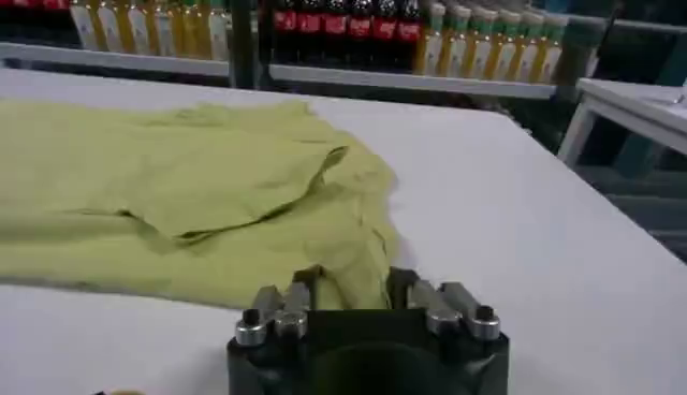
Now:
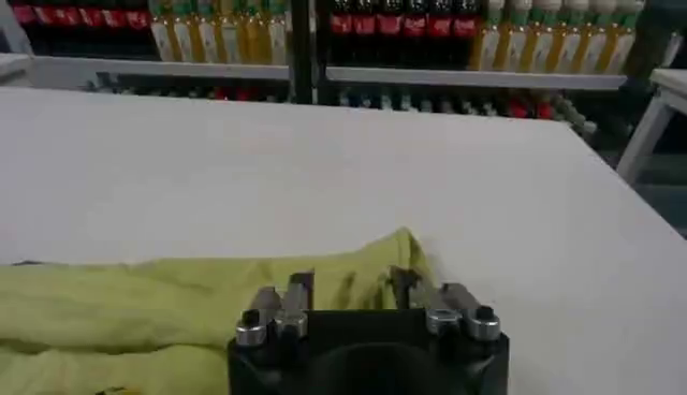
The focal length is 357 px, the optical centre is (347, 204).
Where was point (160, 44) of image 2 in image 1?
[81, 30]
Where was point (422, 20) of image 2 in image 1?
[367, 22]
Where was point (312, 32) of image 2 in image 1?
[254, 28]
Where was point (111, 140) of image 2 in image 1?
out of view
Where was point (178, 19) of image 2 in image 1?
[104, 4]
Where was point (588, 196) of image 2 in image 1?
[531, 174]
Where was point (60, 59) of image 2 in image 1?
out of view
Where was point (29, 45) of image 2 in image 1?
out of view
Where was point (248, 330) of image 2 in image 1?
on the gripper
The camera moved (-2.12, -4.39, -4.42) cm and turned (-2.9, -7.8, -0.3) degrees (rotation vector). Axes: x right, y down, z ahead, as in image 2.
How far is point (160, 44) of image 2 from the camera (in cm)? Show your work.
Same point in image 1: (81, 30)
Lens distortion: small
Without the rotation = (81, 30) rotated by (2.9, 7.8, 0.3) degrees = (145, 22)
Parallax in y = 22 − 44 = -22 px
Pixels from centre = 22 − 204 = -182 px
Depth = (focal length × move down − pixels from centre × move ahead) / parallax = (357 × (-4.39) − (-182) × (-4.42)) / (-22) = (-1567.23 − 804.44) / (-22) = -2371.67 / (-22) = 107.8 cm
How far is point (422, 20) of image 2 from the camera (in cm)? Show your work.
Same point in image 1: (367, 22)
Lens distortion: small
Without the rotation = (367, 22) rotated by (2.9, 7.8, 0.3) degrees = (419, -5)
Parallax in y = -5 − 20 = -25 px
Pixels from centre = -5 − 204 = -209 px
Depth = (focal length × move down − pixels from centre × move ahead) / parallax = (357 × (-4.39) − (-209) × (-4.42)) / (-25) = (-1567.23 − 923.78) / (-25) = -2491.01 / (-25) = 99.6 cm
